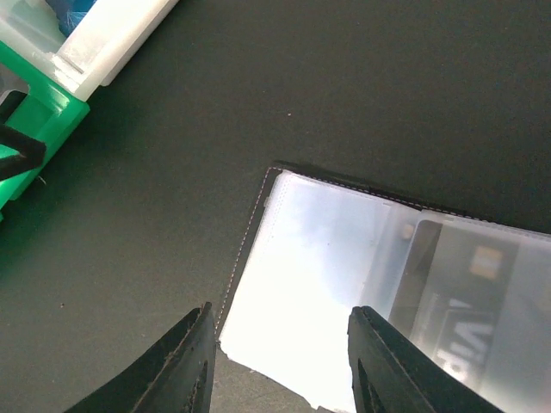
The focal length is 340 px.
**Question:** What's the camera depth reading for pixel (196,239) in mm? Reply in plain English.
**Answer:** Estimated at 198 mm.

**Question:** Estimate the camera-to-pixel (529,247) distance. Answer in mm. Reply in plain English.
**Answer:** It's about 123 mm away.

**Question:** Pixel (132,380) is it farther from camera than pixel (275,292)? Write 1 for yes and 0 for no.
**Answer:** 0

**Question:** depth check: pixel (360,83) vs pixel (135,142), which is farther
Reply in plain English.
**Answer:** It's pixel (135,142).

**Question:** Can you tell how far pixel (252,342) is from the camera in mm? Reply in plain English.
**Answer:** Approximately 164 mm.

